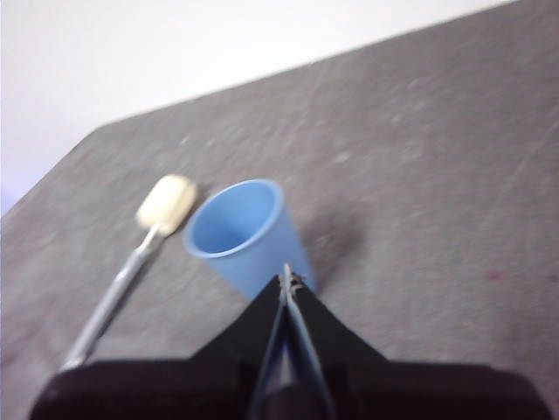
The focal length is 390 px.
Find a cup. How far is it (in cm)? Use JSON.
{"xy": [241, 231], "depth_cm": 35.7}
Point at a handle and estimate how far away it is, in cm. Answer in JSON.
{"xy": [100, 319], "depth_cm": 43.6}
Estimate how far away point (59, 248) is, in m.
0.61
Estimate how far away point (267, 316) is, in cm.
9.2
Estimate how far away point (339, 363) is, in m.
0.07
